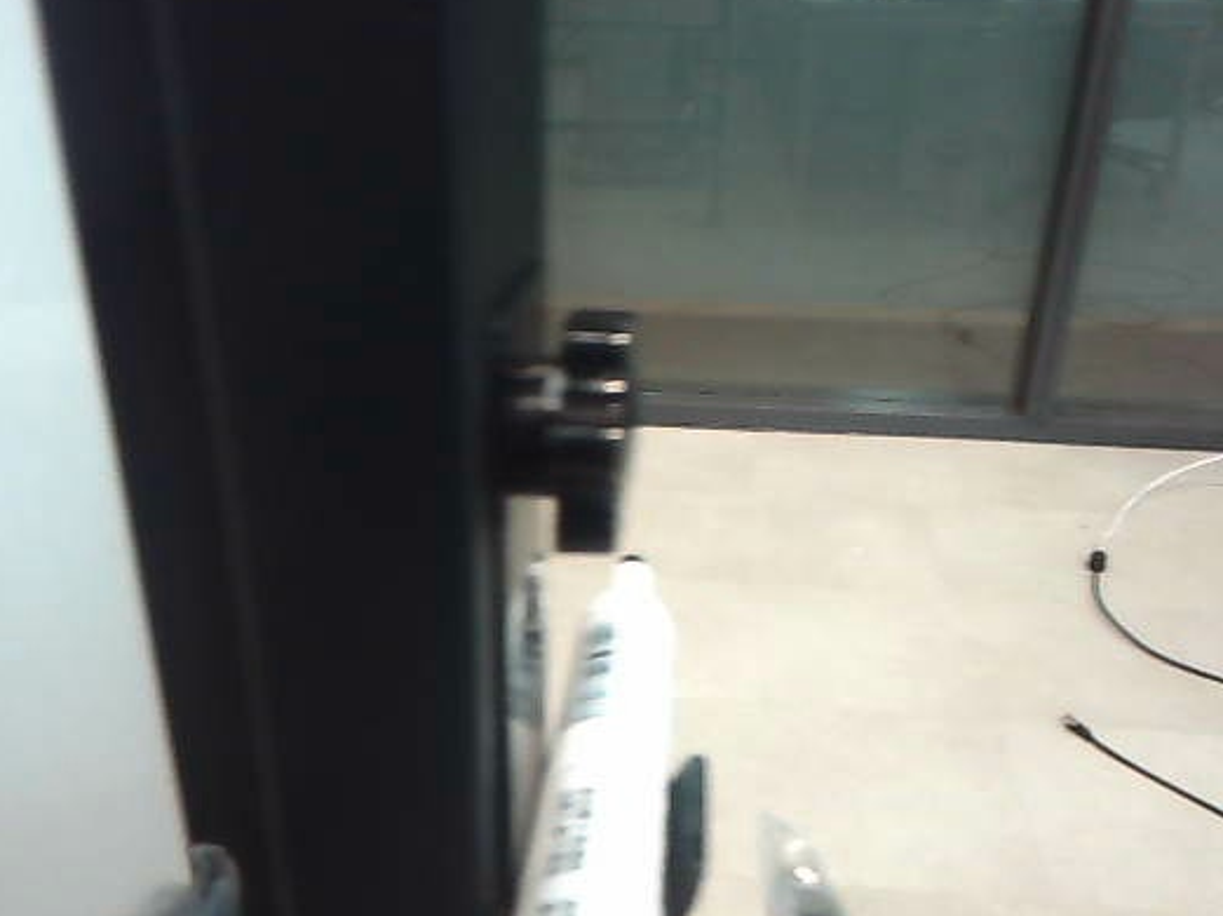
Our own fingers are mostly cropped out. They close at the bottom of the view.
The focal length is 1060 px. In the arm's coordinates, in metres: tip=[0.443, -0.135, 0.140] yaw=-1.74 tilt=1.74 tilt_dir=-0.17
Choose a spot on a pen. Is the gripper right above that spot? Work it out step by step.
Pen: pixel (599, 790)
Where the gripper would land: (500, 884)
Error right in the picture ≈ 0.008 m
Error up in the picture ≈ 0.020 m
Picture right, in the arm's axes = (cos(yaw), sin(yaw)) = (cos(-1.74), sin(-1.74)) = (-0.168, -0.986)
Picture up, in the arm's axes = (-sin(yaw), cos(yaw)) = (0.986, -0.168)
Move = error right × picture right + error up × picture up = 0.008 × (-0.168, -0.986) + 0.020 × (0.986, -0.168) = (0.018, -0.011) m
New position = tip + move = (0.443, -0.135) + (0.018, -0.011) = (0.461, -0.146) m
Length of the move = √(0.018² + (-0.011)²) = 0.021 m
Lined up (within 0.02 m)? 0.021 ≥ 0.02, so no
